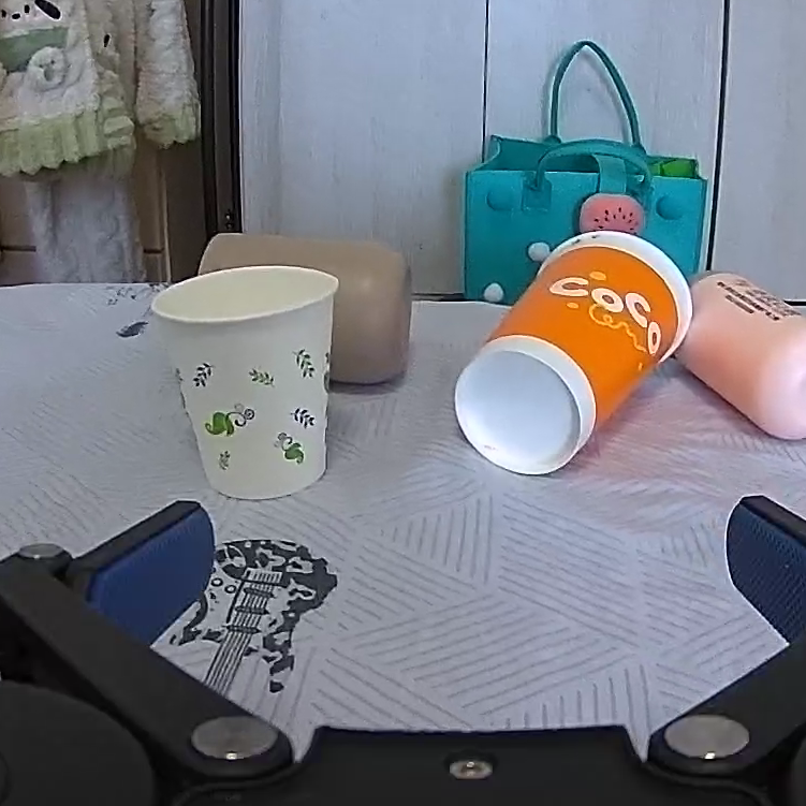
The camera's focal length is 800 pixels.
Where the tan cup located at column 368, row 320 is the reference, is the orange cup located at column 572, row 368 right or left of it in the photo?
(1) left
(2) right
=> (2) right
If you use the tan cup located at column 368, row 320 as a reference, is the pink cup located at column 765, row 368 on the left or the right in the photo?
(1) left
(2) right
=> (2) right
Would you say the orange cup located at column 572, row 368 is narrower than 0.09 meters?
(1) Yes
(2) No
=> (1) Yes
